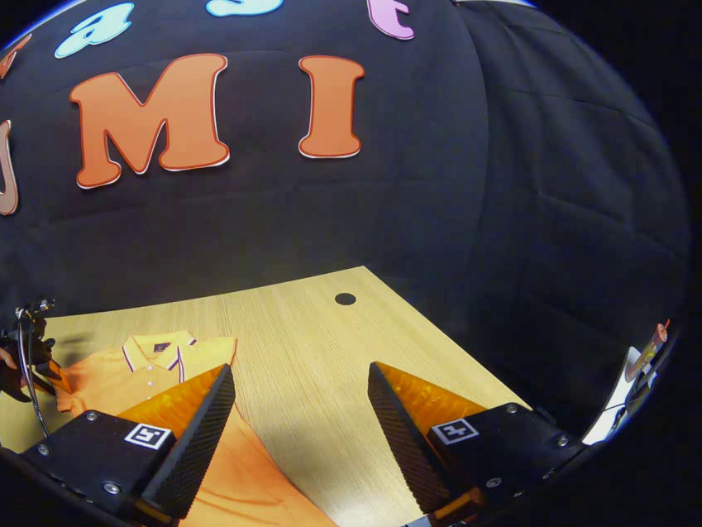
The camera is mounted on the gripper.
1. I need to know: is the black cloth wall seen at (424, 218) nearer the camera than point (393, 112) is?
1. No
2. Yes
1
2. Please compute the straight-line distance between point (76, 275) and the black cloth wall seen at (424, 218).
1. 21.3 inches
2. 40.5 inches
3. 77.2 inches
2
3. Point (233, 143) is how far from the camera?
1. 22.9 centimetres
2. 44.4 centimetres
2
